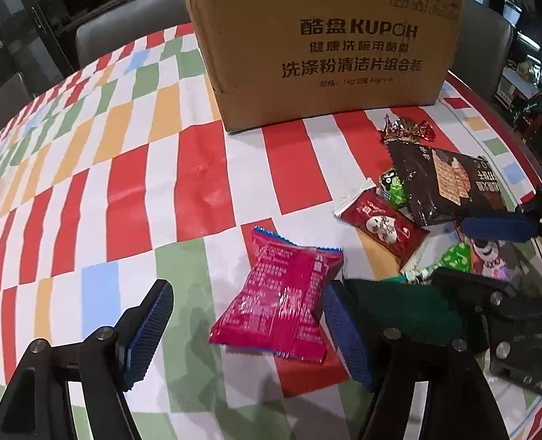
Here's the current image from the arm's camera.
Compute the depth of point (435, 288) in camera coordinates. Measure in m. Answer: 0.121 m
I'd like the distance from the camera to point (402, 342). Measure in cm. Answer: 7.1 cm
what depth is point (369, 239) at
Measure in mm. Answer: 154 mm
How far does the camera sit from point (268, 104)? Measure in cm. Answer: 18.8 cm
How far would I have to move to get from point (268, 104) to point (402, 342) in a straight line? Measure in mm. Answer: 184 mm
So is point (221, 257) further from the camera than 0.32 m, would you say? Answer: no
